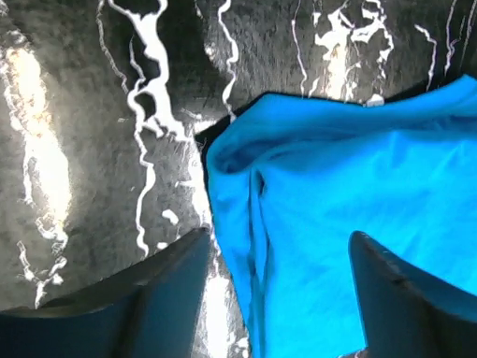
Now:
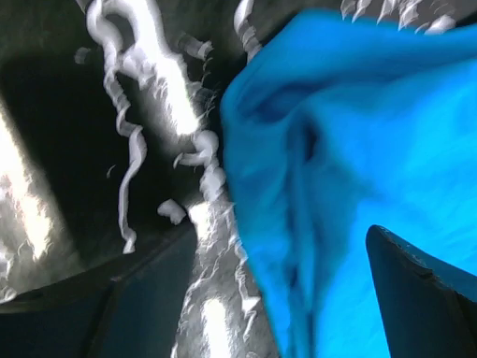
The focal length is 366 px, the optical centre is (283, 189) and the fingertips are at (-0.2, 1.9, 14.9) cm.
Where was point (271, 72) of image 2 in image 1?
[243, 133]
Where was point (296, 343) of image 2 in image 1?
[253, 315]
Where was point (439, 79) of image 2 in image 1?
[369, 142]
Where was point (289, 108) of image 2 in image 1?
[254, 157]
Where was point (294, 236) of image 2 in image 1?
[253, 240]
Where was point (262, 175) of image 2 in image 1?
[231, 200]
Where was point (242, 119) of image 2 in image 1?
[221, 162]
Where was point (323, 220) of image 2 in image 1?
[271, 232]
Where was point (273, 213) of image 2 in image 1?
[239, 224]
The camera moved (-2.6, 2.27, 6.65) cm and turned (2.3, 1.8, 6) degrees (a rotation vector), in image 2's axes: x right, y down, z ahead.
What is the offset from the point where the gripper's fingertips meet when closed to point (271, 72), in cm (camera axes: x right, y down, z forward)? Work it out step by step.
In image 1: (243, 133)
Lens distortion: small
With the camera's turn undone = (243, 133) rotated by (-2.3, -1.8, -6) degrees = (227, 153)
Parallax in y = 153 - 72 = 81 px
Pixels from centre = 153 - 189 = -36 px
Depth = (focal length * move down - pixels from centre * move ahead) / parallax = (366 * 2.27 - (-36) * 6.65) / 81 = (830.82 - (-239.4)) / 81 = 1070.22 / 81 = 13.2 cm
Right of the camera = (x - centre x) * depth / focal length = (271 - 283) * 13.2 / 366 = -0.4 cm
Down from the camera = (y - centre y) * depth / focal length = (72 - 189) * 13.2 / 366 = -4.2 cm
Offset = (right, down, depth) - fingertips = (-0.4, -4.2, 13.2) - (-0.2, 1.9, 14.9) = (-0.2, -6.1, -1.7) cm
Between the fingers? no
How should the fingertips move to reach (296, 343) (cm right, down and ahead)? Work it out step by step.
In image 1: (253, 315)
Lens distortion: small
With the camera's turn undone = (253, 315) rotated by (-2.3, -1.8, -6) degrees = (255, 335)
Parallax in x = 255 - 296 = -41 px
Pixels from centre = 255 - 283 = -28 px
Depth = (focal length * move right - pixels from centre * move ahead) / parallax = (366 * (-2.6) - (-28) * 6.65) / (-41) = (-951.6 - (-186.2)) / (-41) = -765.4 / (-41) = 18.7 cm
Right of the camera = (x - centre x) * depth / focal length = (296 - 283) * 18.7 / 366 = 0.7 cm
Down from the camera = (y - centre y) * depth / focal length = (343 - 189) * 18.7 / 366 = 7.9 cm
Offset = (right, down, depth) - fingertips = (0.7, 7.9, 18.7) - (-0.2, 1.9, 14.9) = (0.9, 6.0, 3.8) cm
Between the fingers? no
